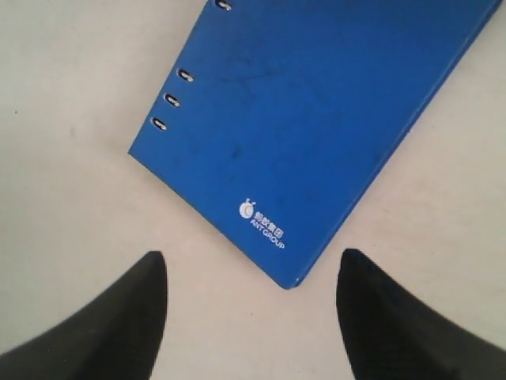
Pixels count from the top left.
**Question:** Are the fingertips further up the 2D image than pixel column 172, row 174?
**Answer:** No.

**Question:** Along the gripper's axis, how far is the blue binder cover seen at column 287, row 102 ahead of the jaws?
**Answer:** Something like 12.5 centimetres.

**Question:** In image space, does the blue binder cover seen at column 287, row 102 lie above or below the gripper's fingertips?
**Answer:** In the image, the blue binder cover seen at column 287, row 102 is above the gripper's fingertips.

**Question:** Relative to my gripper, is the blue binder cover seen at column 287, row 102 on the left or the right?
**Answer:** Right, I think.

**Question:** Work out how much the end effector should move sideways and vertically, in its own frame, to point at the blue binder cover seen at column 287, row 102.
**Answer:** Go 2.3 centimetres right and 3.1 centimetres up.

